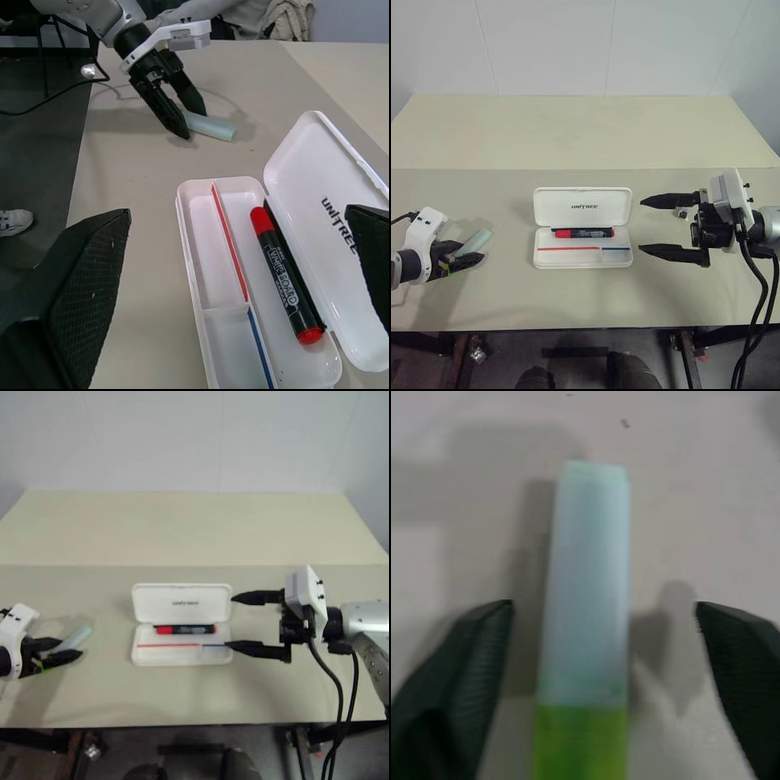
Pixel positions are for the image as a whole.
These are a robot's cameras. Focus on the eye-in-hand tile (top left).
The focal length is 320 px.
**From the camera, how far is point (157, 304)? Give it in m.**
about 0.239 metres

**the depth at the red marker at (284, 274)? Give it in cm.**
about 23.9 centimetres

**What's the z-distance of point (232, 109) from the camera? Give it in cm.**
about 44.5 centimetres

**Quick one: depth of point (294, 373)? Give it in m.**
about 0.205 metres

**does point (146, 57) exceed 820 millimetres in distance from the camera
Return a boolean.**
false

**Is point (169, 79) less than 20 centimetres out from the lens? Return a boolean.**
false

